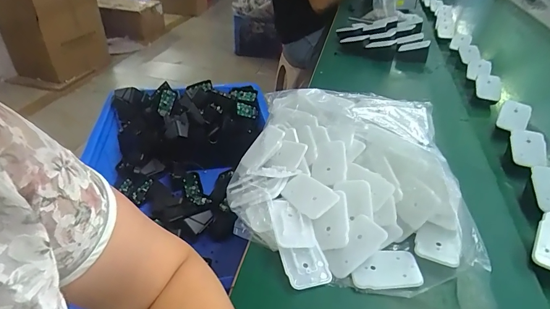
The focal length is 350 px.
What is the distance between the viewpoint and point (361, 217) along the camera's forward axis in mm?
382

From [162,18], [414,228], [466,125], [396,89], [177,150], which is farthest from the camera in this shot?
[162,18]

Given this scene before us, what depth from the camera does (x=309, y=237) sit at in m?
0.373

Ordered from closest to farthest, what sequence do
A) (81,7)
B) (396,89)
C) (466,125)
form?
(466,125) < (396,89) < (81,7)

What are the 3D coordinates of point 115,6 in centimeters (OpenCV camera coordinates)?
(-100.0, -93.0, 220.9)

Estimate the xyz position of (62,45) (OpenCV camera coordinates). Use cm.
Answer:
(-101.6, -52.2, 168.1)

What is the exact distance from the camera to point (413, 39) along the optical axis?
77.6 centimetres

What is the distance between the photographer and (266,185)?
410 millimetres

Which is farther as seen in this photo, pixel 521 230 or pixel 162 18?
pixel 162 18

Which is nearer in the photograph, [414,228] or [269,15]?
[414,228]

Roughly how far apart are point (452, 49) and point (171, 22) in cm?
199.5

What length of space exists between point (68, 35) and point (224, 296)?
182.5 cm

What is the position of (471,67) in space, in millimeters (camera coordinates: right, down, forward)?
(385, -171, 688)

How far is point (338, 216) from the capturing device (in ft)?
1.251

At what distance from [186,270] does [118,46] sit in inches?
91.58

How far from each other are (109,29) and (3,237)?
7.943 ft

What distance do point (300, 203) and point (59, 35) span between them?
1.760 m

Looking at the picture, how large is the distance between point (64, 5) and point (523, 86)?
1985 millimetres

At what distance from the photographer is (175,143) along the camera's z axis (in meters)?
0.800

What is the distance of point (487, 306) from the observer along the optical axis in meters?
0.326

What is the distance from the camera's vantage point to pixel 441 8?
3.345 feet

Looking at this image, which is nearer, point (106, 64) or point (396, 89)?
point (396, 89)

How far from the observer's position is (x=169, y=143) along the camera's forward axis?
0.802 metres
